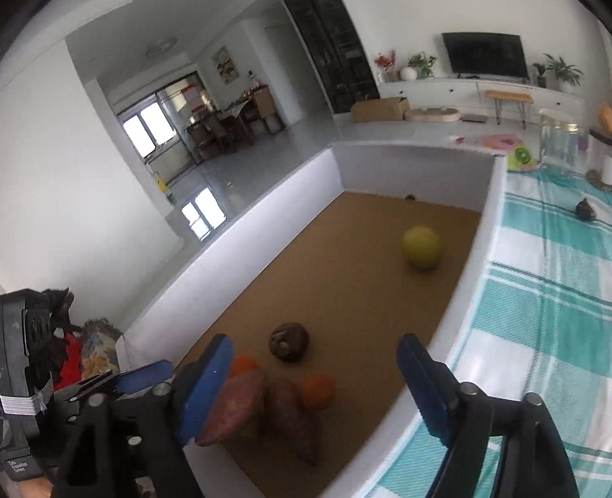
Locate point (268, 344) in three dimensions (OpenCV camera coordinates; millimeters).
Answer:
(-44, 110, 275)

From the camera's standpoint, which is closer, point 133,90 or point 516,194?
point 516,194

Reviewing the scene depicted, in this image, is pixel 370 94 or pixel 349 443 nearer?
pixel 349 443

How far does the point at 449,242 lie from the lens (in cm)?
28.3

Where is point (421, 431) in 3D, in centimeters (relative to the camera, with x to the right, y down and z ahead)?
(9.5, 14.8, 15.1)

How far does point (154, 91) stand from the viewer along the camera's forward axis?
3494mm

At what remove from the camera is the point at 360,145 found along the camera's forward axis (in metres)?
0.38

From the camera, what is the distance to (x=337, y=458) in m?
0.15

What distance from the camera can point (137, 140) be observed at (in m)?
3.75

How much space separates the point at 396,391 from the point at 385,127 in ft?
8.58

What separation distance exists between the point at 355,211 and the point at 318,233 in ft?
0.24

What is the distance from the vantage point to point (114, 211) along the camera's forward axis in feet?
4.55

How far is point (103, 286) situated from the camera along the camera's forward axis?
143.2 centimetres

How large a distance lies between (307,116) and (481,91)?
3007mm

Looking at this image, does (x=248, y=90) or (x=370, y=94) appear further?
(x=248, y=90)

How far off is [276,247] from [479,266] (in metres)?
0.30

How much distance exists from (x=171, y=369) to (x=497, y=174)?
0.37 metres

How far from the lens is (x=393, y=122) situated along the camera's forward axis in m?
2.34

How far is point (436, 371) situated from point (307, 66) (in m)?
4.86

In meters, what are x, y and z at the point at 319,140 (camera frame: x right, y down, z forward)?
(0.149, -1.289, 2.785)

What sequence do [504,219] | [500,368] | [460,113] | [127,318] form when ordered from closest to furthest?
[500,368] < [504,219] < [127,318] < [460,113]

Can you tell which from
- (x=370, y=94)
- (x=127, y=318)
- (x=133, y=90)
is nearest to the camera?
(x=127, y=318)

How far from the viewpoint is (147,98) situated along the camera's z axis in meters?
3.51
